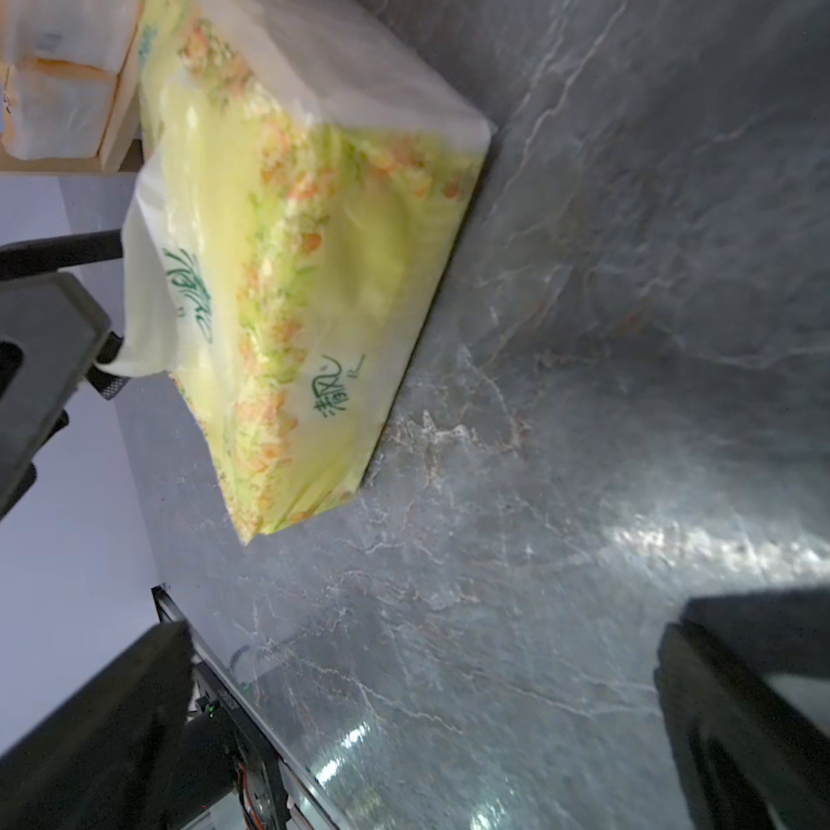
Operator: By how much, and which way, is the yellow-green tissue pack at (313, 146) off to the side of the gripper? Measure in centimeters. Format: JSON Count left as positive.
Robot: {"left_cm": 2.3}
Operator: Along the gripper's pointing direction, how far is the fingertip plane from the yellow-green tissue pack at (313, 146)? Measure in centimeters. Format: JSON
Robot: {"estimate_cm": 3.0}
